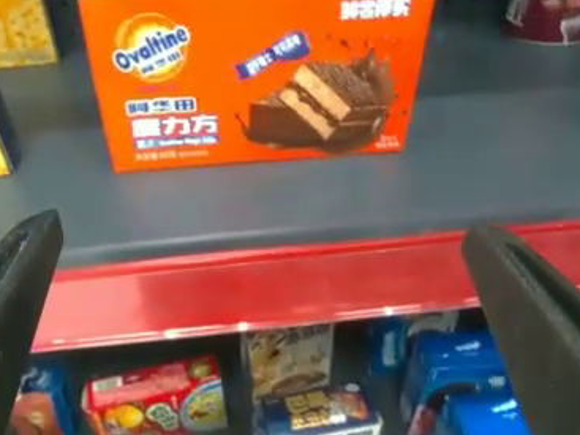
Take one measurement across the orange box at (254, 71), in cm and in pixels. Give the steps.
Real size ≈ 16.5 cm
Edges: (92, 71), (419, 71)
Apparent size = 419 − 92 = 327 px
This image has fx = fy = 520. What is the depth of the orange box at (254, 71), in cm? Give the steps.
Distance from the camera = focal length × real size ÷ apparent size = 520 × 16.5 ÷ 327 = 26.2 cm
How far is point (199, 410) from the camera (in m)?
0.57
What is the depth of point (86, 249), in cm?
23.9
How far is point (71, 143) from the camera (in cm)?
32.0
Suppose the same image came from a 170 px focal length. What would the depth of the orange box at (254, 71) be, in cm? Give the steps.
Distance from the camera = focal length × real size ÷ apparent size = 170 × 16.5 ÷ 327 = 8.6 cm
